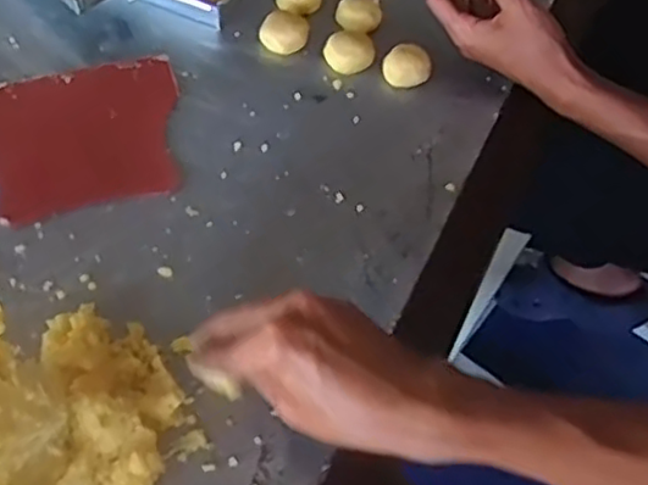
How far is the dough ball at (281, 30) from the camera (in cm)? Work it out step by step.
Endpoints: (258, 33), (309, 33)
True size ≈ 4.6 cm
Size in the image = 309 - 258 = 51 px
Focal length ≈ 760 px
Depth = focal length · true size / size in the image = 760 · 4.6 / 51 = 68.5 cm
